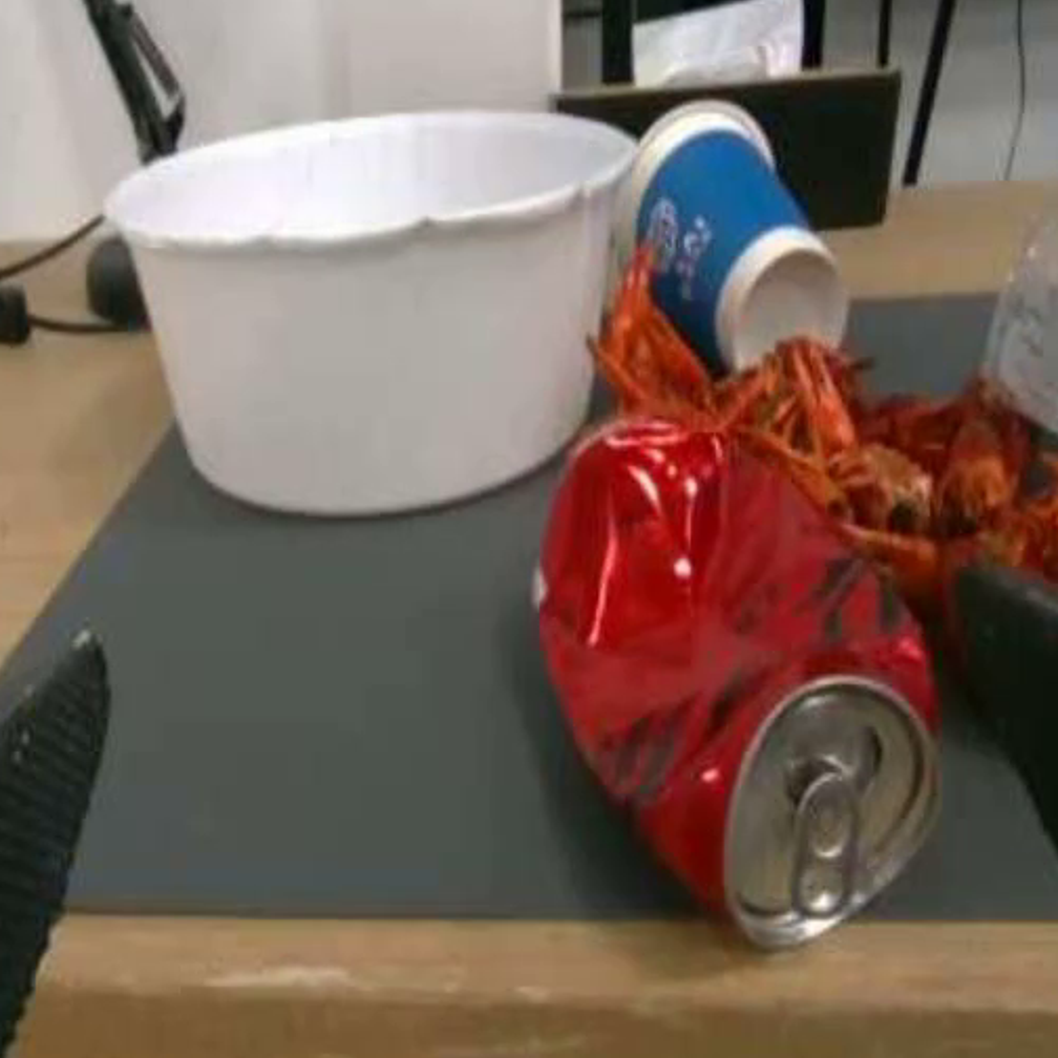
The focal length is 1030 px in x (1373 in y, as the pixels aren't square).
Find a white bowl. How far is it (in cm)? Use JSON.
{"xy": [372, 288], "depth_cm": 35.6}
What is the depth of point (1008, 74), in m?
2.56
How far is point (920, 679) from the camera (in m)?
0.21
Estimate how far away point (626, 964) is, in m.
0.23
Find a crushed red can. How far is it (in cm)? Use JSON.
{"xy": [807, 760], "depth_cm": 21.4}
